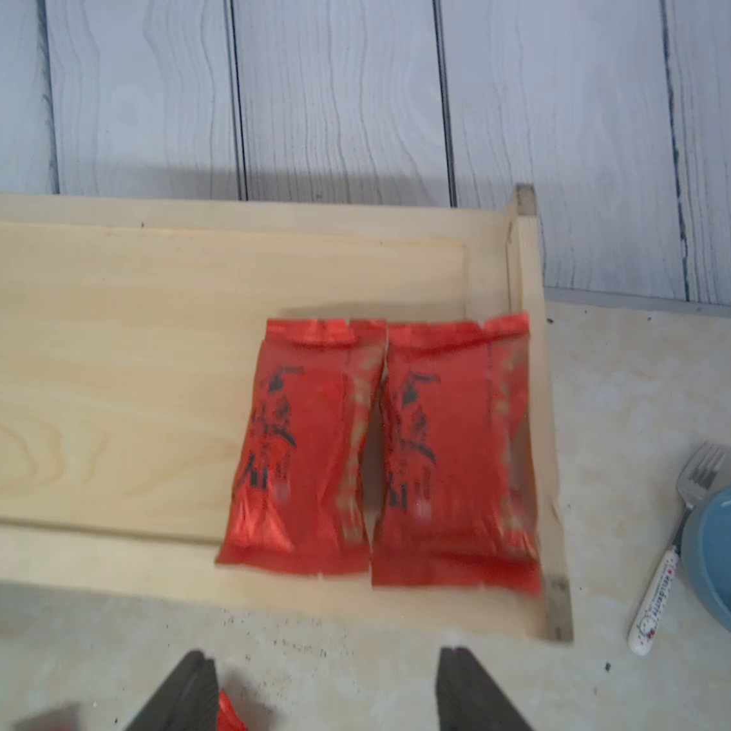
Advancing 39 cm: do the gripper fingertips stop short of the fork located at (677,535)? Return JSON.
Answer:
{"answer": false}
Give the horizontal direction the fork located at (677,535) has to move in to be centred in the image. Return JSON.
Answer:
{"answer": "left"}
